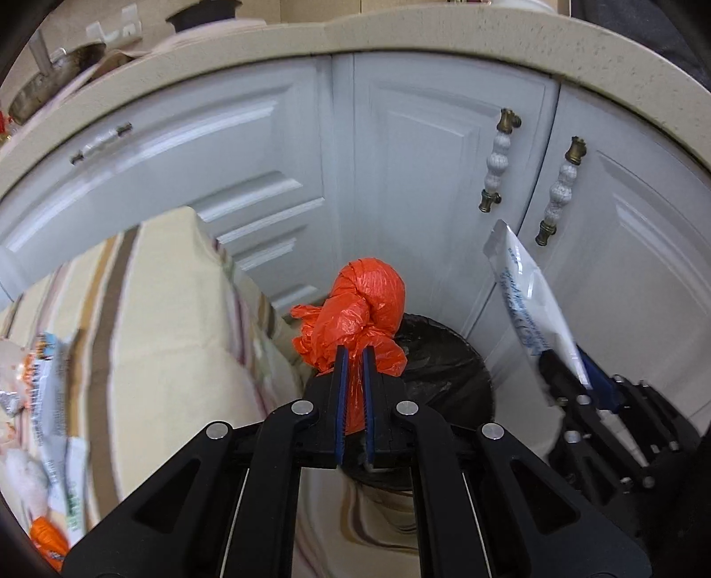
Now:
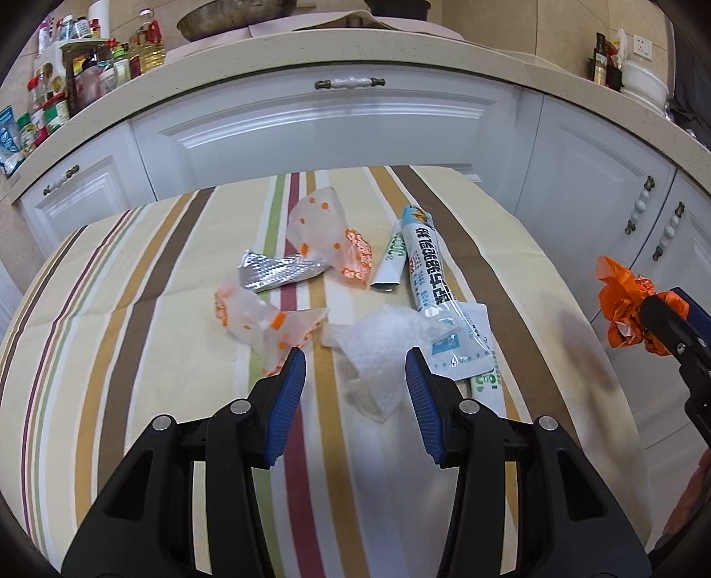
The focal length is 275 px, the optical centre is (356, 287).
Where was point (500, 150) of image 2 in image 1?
[317, 142]
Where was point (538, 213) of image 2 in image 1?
[377, 205]
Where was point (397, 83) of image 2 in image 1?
[153, 116]
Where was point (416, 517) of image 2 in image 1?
out of view
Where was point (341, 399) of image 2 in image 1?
out of view
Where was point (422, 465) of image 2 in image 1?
out of view
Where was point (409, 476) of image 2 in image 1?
out of view
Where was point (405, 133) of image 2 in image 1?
[178, 167]
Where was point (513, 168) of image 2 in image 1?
[342, 157]
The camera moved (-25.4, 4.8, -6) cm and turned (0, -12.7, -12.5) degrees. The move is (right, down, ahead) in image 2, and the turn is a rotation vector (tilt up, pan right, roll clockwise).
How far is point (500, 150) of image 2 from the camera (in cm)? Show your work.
Match in image 1: (317, 142)
Lens distortion: too large to triangulate
Estimated depth ~ 53.9 cm
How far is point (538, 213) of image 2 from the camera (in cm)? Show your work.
Match in image 1: (377, 205)
Lens distortion: too large to triangulate
Estimated depth ~ 53.2 cm
